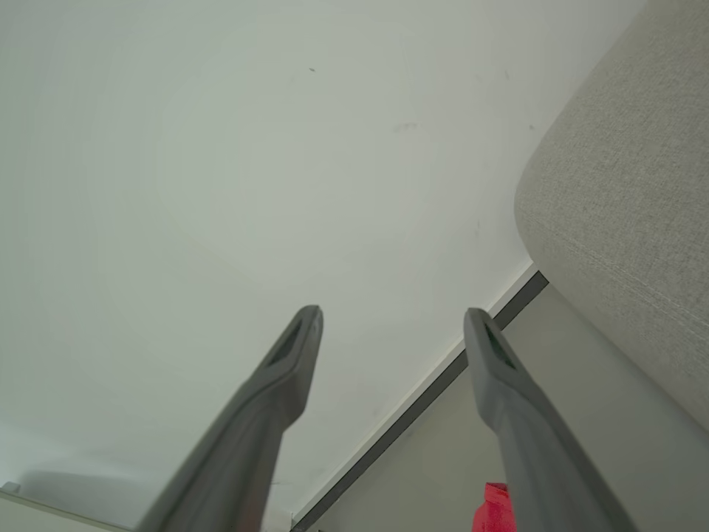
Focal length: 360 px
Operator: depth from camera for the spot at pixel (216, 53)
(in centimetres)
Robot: 57.6 cm
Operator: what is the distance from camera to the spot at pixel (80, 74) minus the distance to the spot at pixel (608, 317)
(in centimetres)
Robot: 32.4 cm
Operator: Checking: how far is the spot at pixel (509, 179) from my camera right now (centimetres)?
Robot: 64.7 cm
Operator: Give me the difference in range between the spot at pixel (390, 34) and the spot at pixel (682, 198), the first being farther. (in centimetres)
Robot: 36.5 cm
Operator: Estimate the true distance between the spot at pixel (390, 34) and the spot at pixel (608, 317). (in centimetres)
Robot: 51.4 cm
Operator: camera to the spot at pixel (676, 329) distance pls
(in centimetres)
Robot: 18.6 cm
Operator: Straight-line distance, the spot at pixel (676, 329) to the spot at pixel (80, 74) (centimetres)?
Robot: 79.1 cm
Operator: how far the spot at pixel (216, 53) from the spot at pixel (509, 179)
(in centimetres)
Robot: 52.0 cm
